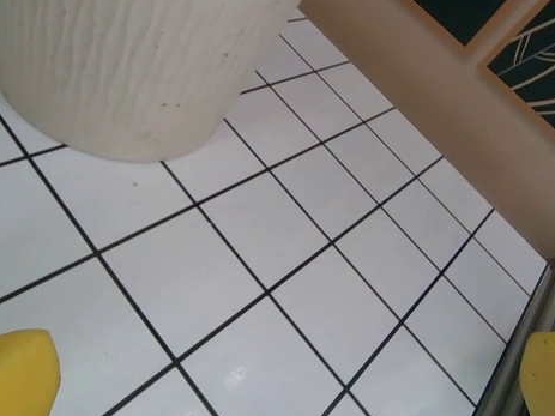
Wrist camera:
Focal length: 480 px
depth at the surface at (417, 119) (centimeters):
74.7
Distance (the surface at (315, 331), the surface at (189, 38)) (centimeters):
25.4
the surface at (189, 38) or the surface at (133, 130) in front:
surface at (189, 38)
